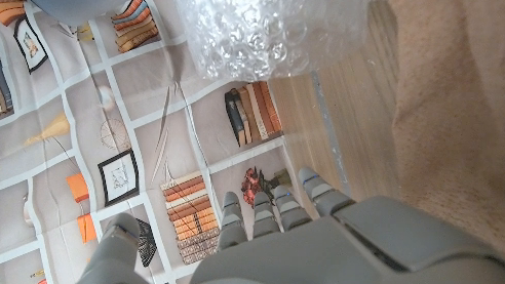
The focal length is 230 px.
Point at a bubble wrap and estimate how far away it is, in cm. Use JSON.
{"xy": [269, 31], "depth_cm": 11.2}
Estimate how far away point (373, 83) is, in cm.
16.4
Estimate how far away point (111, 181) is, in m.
0.578
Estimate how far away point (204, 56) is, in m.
0.148
